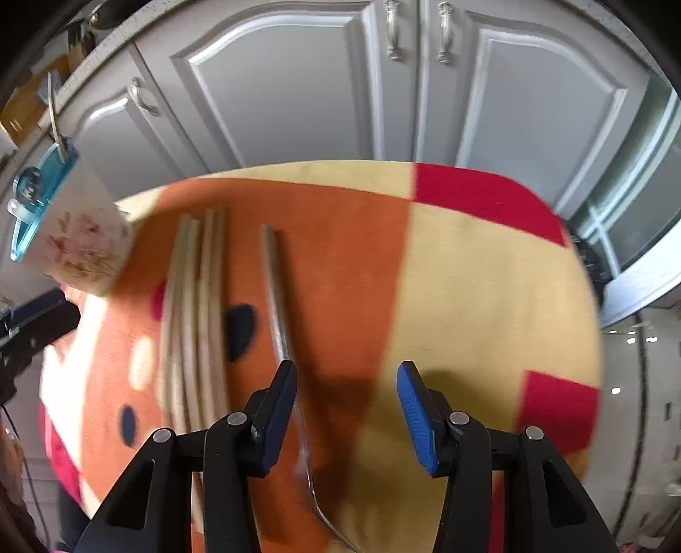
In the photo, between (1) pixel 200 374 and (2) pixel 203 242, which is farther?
(2) pixel 203 242

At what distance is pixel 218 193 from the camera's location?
201 millimetres

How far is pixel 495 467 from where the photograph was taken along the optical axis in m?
0.060

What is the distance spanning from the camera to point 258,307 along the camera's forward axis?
0.155 m

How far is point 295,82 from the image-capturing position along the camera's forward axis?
0.298m

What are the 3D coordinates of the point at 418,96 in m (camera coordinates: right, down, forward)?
(0.118, -0.321, 0.303)

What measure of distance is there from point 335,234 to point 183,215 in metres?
0.149

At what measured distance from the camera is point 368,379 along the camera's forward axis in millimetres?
133

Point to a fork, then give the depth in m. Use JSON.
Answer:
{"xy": [277, 297], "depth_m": 0.154}

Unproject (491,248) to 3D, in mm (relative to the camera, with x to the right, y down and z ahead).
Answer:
(97, -35, 149)

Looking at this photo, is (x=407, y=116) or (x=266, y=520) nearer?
(x=266, y=520)

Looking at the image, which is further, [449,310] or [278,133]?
[278,133]

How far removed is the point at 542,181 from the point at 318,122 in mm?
466

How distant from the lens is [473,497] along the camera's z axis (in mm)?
43

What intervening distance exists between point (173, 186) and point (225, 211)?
0.350 feet

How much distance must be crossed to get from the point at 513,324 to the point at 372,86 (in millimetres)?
386

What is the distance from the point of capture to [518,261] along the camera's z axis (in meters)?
0.143

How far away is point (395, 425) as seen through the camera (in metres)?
0.122
